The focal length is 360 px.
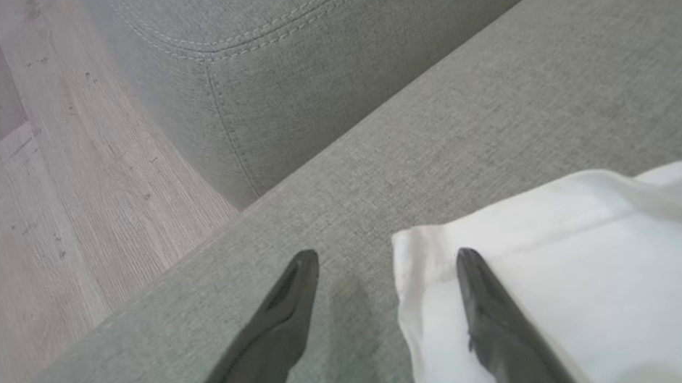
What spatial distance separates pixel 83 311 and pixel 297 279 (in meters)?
0.59

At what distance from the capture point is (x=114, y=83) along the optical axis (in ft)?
2.43

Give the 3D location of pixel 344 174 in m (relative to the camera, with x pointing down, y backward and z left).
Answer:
(-0.006, -0.137, -0.002)

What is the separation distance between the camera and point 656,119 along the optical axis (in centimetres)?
9.9

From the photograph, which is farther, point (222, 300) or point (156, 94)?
point (156, 94)

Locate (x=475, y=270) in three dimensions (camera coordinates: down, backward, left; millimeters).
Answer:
(20, -87, -35)

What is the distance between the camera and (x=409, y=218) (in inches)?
4.53

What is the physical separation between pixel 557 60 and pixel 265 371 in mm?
142

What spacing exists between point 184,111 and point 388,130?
16.4 centimetres

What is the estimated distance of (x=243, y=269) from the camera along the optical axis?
0.13 m

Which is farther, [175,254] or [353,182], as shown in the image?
[175,254]

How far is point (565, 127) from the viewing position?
110 mm

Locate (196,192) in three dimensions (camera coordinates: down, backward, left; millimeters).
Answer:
(3, -585, 225)

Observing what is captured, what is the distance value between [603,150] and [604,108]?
0.059 ft

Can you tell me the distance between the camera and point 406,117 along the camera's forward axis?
0.14 meters

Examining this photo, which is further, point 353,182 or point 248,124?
point 248,124

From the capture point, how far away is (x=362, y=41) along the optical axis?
0.23m

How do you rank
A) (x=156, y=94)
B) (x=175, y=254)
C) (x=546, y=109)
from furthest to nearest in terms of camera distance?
(x=175, y=254), (x=156, y=94), (x=546, y=109)

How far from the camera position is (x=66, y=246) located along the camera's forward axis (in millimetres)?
595

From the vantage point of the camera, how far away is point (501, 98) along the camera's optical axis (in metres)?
0.13

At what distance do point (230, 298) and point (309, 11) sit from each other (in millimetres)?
171

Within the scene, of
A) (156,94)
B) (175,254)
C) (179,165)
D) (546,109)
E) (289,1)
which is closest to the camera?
(546,109)

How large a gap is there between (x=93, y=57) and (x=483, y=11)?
81.2cm
